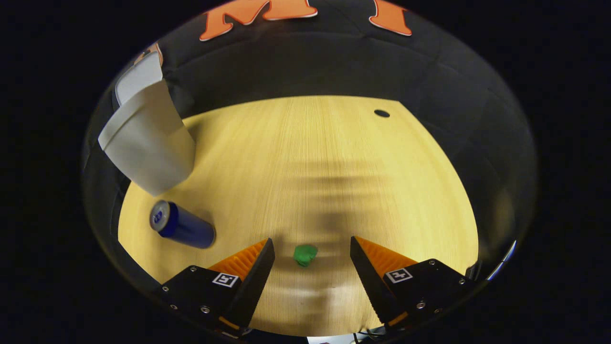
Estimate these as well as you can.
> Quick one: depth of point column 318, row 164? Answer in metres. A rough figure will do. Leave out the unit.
0.25
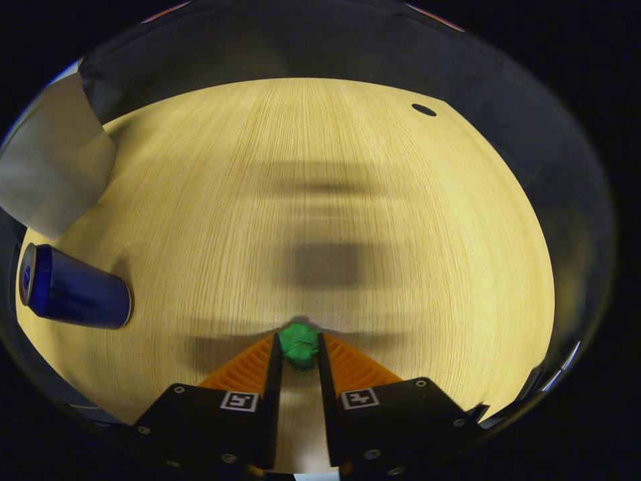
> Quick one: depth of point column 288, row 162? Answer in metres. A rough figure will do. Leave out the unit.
0.22
